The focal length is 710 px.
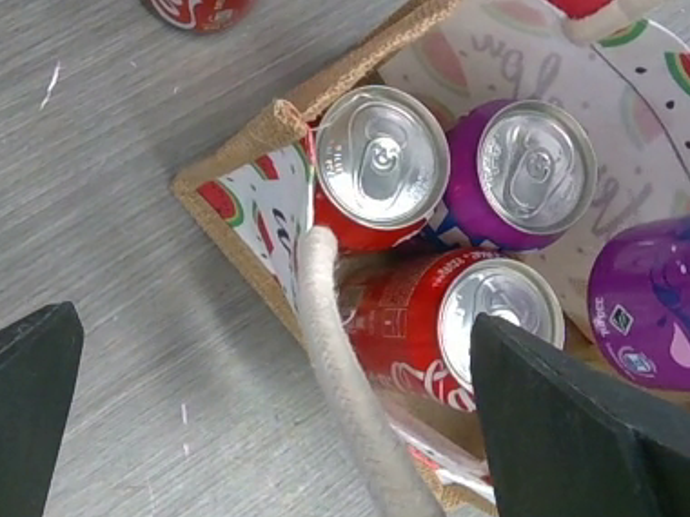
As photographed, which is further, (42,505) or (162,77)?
(162,77)

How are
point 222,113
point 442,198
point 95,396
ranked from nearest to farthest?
point 442,198 < point 95,396 < point 222,113

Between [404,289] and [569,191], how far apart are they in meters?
0.08

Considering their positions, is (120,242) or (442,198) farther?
(120,242)

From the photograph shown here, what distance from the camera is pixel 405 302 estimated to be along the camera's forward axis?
28.0 cm

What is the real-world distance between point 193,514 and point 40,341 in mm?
248

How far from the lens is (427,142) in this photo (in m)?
0.27

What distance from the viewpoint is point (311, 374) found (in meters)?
0.37

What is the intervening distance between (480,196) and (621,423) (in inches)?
7.66

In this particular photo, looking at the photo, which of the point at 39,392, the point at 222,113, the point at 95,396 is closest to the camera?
the point at 39,392

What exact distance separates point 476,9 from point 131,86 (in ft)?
0.56

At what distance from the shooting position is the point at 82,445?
32.9 cm

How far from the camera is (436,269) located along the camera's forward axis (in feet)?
0.91

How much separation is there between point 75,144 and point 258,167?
5.51 inches

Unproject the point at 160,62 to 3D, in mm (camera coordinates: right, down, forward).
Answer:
(-94, -100, 355)

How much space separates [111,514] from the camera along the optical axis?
331 millimetres

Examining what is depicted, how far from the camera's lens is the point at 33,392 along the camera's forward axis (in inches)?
4.68

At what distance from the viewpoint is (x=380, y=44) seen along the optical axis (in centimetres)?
22.9

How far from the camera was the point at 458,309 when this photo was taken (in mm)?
269

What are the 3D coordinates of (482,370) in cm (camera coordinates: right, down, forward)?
(2.7, 2.2, 14.5)

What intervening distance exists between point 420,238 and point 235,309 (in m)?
0.10

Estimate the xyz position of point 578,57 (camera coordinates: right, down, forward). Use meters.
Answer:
(0.097, -0.085, 0.305)

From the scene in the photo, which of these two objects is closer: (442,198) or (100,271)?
(442,198)
